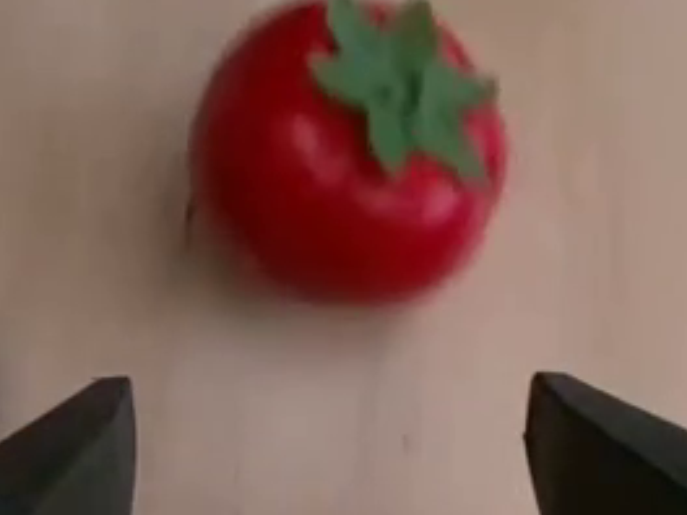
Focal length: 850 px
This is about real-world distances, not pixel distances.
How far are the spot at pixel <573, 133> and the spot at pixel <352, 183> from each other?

10.0 centimetres.

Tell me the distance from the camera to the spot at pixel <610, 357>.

22.6 centimetres.

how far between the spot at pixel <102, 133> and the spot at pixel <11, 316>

5.5 centimetres.

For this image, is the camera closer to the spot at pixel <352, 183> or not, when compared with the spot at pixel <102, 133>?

Yes.

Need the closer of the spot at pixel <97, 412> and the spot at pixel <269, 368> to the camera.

The spot at pixel <97, 412>.

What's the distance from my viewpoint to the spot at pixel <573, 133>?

24.7 centimetres.

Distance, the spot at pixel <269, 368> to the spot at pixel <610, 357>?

8.8 centimetres.

